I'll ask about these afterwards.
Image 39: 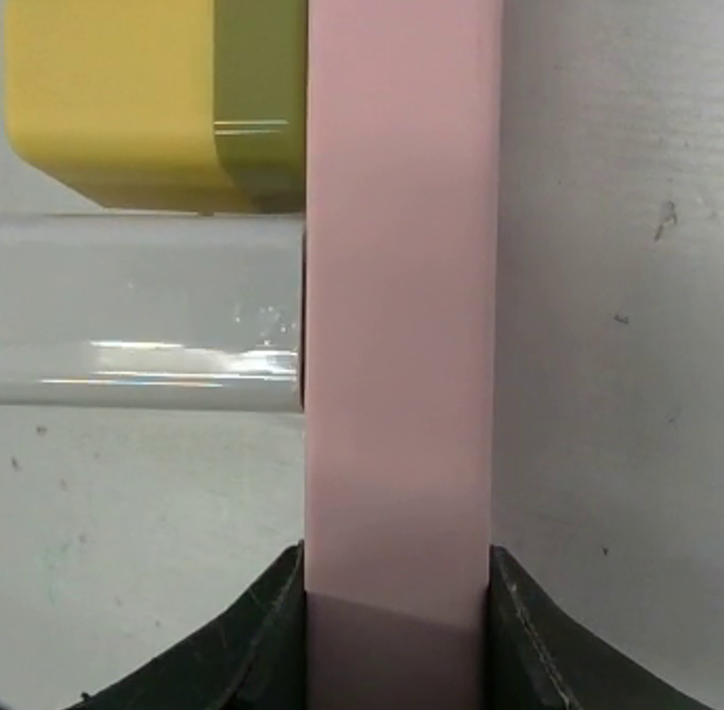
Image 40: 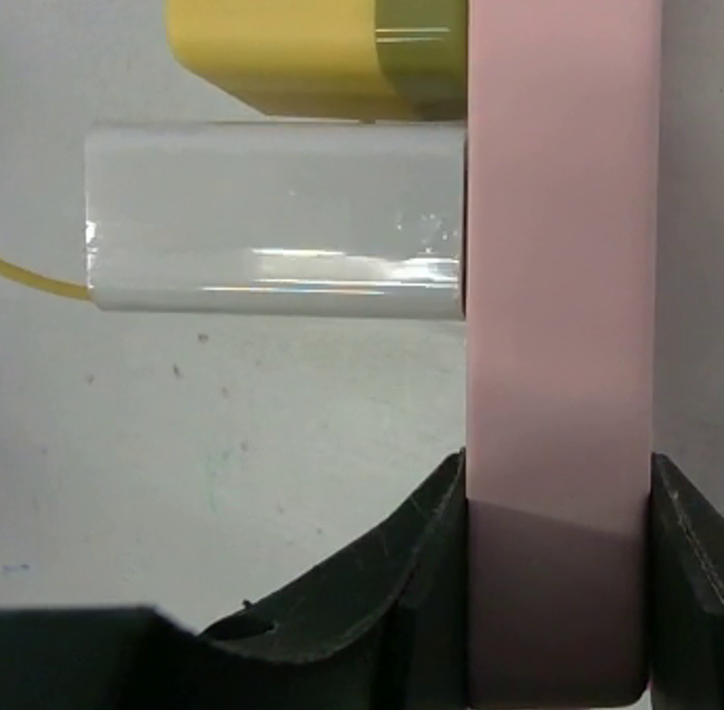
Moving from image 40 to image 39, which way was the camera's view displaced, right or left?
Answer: right
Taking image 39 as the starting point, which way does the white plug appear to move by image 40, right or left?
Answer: right
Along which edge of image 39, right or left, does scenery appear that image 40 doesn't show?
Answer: right
